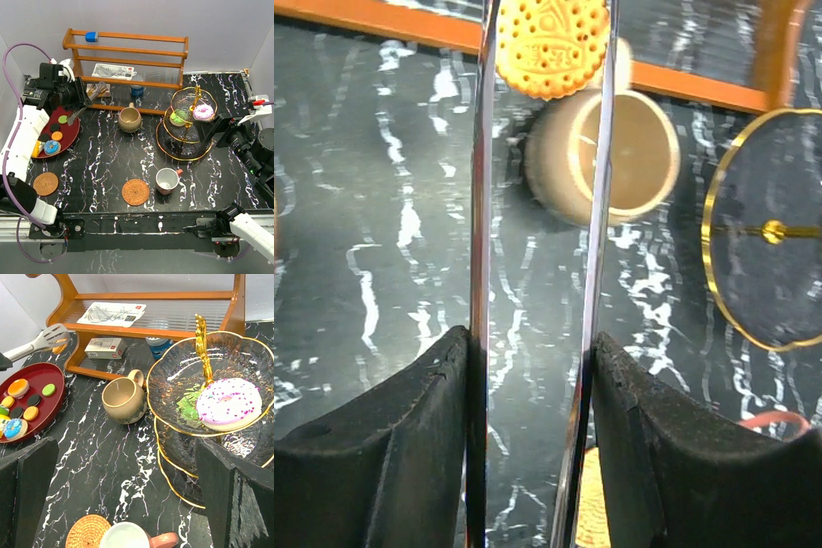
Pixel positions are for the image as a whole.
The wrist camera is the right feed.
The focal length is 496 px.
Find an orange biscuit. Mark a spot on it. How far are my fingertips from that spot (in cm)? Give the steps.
Where the fingertips would meet: at (530, 337), depth ≈ 14.9 cm
Orange biscuit: at (552, 43), depth ≈ 14.3 cm
Ahead = object depth − fingertip depth = 14.3 − 14.9 = -0.6 cm
Right of the fingertips ≈ 0.7 cm
Down from the fingertips ≈ -8.6 cm
Total distance = √(ahead² + right² + down²) = √((-0.6)² + 0.7² + (-8.6)²) = 8.6 cm
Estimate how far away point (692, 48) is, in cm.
45.1
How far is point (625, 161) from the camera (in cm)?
38.9
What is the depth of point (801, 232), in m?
0.491
